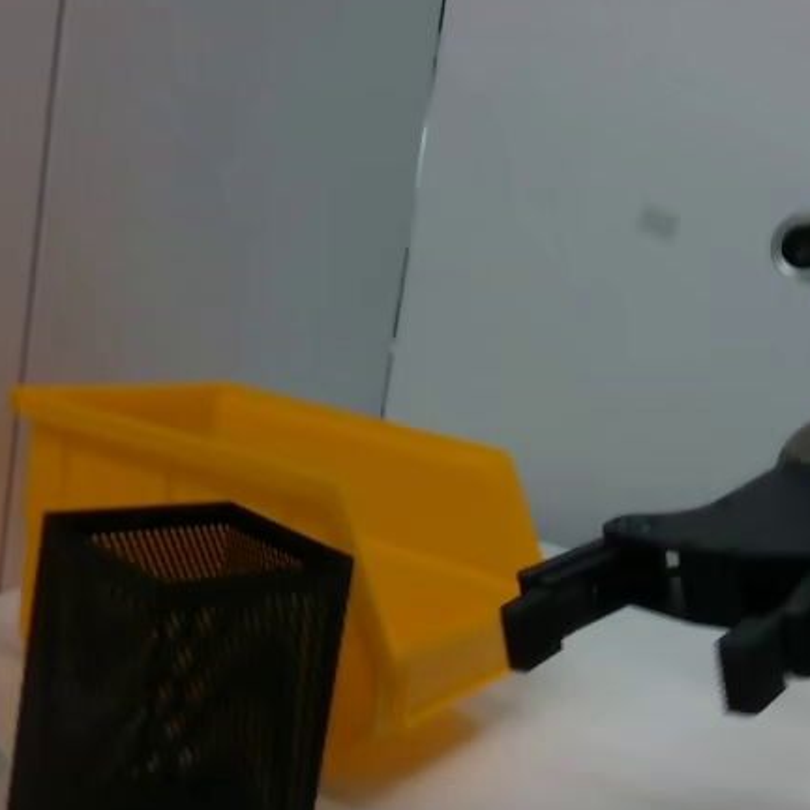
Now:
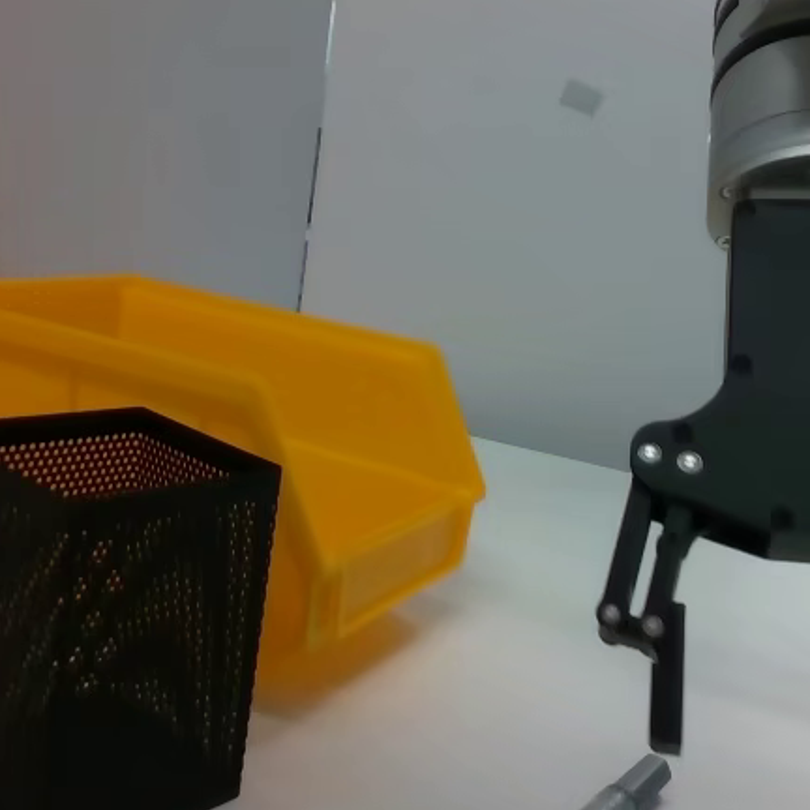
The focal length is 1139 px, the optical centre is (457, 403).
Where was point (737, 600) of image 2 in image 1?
[805, 714]
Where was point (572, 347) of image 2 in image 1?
[648, 458]
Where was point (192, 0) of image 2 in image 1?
[293, 132]
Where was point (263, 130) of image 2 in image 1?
[355, 248]
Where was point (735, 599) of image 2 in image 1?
[804, 712]
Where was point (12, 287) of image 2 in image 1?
[119, 391]
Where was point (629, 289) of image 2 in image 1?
[704, 402]
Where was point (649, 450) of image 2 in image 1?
moved
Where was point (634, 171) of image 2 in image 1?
[709, 289]
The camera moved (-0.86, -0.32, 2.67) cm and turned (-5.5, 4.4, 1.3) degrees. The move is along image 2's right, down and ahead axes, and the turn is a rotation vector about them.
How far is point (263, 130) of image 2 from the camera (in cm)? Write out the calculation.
Match in image 1: (355, 248)
Lens distortion: small
With the camera's turn undone = (355, 248) rotated by (5.5, -4.4, -1.3) degrees = (258, 136)
Parallax in y = 136 - 130 = 6 px, too small to triangulate
Estimated depth ≈ 81.4 cm
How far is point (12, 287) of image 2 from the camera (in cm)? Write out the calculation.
Match in image 1: (119, 391)
Lens distortion: small
With the camera's turn undone = (119, 391) rotated by (5.5, -4.4, -1.3) degrees = (18, 288)
Parallax in x = 18 - 12 = 6 px, too small to triangulate
Estimated depth ≈ 50.9 cm
